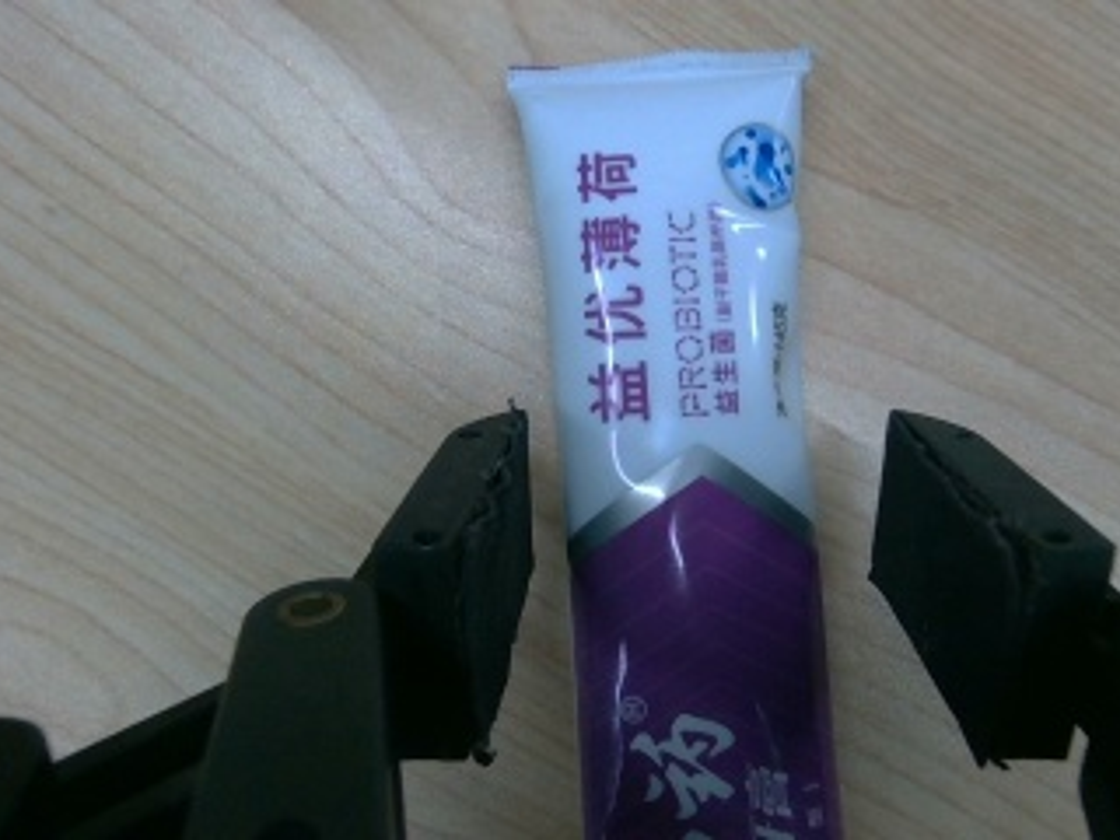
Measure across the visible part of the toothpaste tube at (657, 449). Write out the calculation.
Actual size ~ 3.3 cm
Edges: (566, 453), (804, 443)
Apparent size = sqrt((804 - 566)**2 + (453 - 443)**2) = 238 px
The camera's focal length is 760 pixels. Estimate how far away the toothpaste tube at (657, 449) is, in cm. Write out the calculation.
Distance from the camera = focal length * actual size / apparent size = 760 * 3.3 / 238 = 10.5 cm
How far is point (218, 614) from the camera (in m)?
0.115
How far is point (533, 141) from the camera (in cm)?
10.9
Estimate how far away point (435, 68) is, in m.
0.122
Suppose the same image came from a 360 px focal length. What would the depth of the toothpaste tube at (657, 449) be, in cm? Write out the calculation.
Distance from the camera = focal length * actual size / apparent size = 360 * 3.3 / 238 = 5.0 cm
